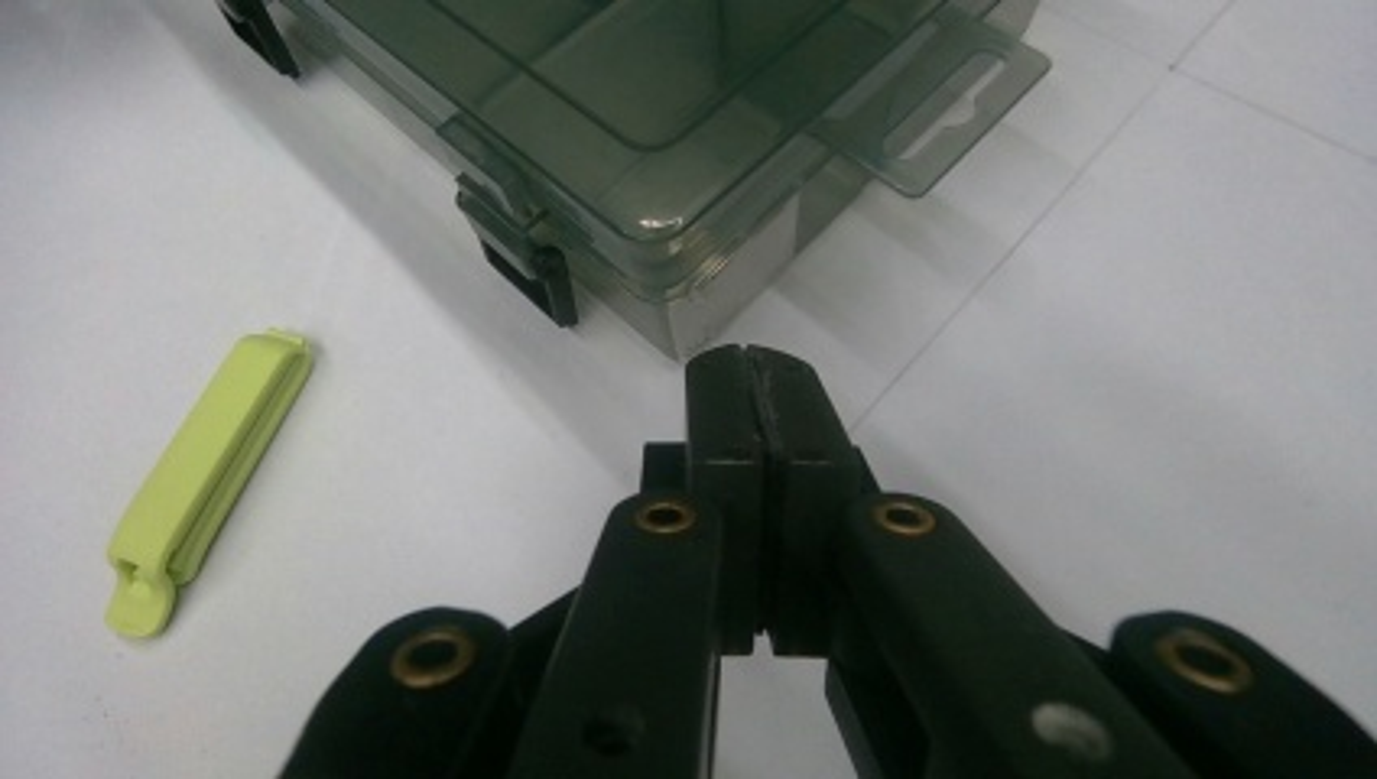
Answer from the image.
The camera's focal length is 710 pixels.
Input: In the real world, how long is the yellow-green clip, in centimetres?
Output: Judging from the image, the yellow-green clip is about 6.7 centimetres long.
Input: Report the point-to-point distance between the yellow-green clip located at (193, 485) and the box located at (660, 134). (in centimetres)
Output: The direct distance between the yellow-green clip located at (193, 485) and the box located at (660, 134) works out to 11.5 centimetres.
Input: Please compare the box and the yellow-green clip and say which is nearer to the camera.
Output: Between the box and the yellow-green clip, the lens is nearest to the box.
